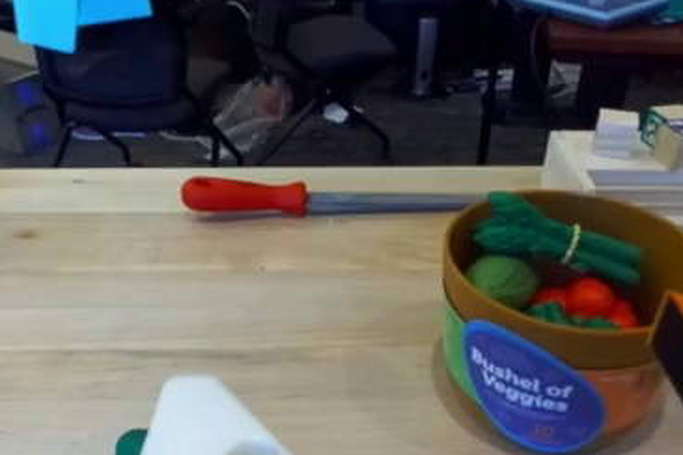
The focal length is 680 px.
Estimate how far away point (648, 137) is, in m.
0.57
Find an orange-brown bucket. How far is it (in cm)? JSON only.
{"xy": [605, 358], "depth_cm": 31.4}
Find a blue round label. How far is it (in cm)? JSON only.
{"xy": [542, 405], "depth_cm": 34.2}
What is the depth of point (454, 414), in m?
0.40
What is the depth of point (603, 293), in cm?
37.9
